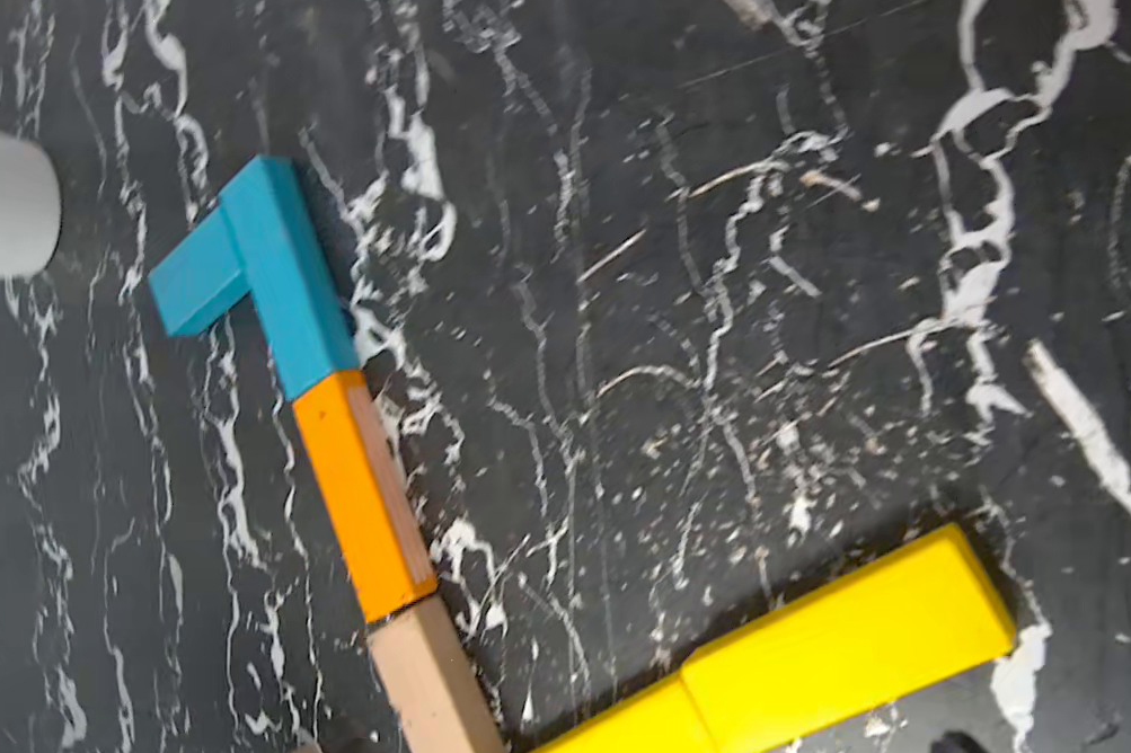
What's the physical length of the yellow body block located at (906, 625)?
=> 91 millimeters
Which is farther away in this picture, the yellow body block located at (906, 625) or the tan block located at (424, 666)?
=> The tan block
